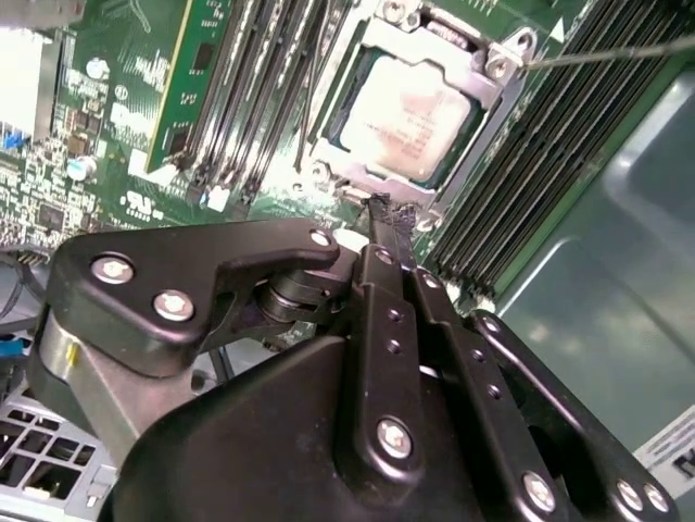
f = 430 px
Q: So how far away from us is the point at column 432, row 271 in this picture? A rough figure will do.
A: The point at column 432, row 271 sits 8 inches from the camera.
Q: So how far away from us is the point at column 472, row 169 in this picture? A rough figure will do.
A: The point at column 472, row 169 sits 7 inches from the camera.
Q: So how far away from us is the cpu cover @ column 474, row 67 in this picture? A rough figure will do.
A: The cpu cover @ column 474, row 67 sits 7 inches from the camera.
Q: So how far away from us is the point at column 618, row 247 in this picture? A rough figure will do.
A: The point at column 618, row 247 sits 7 inches from the camera.
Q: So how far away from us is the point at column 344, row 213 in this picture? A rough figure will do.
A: The point at column 344, row 213 sits 8 inches from the camera.
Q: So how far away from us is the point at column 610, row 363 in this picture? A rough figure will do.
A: The point at column 610, row 363 sits 6 inches from the camera.
